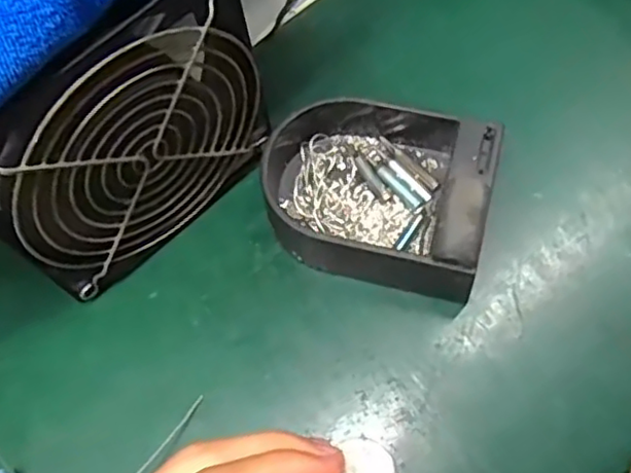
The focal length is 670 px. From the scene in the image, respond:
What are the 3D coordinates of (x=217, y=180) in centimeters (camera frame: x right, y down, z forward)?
(-4.5, -2.6, 31.2)

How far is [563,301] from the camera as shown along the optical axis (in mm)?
290

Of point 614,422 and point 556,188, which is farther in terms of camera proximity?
point 556,188

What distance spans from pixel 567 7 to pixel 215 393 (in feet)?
0.899

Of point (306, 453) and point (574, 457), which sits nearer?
point (306, 453)

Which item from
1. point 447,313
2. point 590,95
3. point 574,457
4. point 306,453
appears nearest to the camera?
point 306,453

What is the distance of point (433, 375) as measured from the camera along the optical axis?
28.2 centimetres

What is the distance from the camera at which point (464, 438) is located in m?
0.273

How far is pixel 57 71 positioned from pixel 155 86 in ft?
0.129

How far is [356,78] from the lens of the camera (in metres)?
0.347

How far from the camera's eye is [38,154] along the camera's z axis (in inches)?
8.63

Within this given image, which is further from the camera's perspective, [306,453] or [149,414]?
[149,414]

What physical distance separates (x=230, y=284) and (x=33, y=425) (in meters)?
0.101

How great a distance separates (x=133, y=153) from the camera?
254 mm

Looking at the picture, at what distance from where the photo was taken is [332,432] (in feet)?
0.893

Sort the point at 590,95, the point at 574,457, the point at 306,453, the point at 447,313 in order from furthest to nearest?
the point at 590,95 → the point at 447,313 → the point at 574,457 → the point at 306,453

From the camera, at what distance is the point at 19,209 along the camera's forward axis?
0.753 ft

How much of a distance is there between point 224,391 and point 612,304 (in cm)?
17.0

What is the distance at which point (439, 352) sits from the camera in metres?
0.285

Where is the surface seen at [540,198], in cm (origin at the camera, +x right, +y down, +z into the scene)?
(10.5, -1.7, 31.0)

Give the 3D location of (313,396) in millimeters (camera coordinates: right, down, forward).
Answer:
(-1, 66, 278)

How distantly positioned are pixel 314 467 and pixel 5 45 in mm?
158

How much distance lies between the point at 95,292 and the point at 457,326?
0.525ft
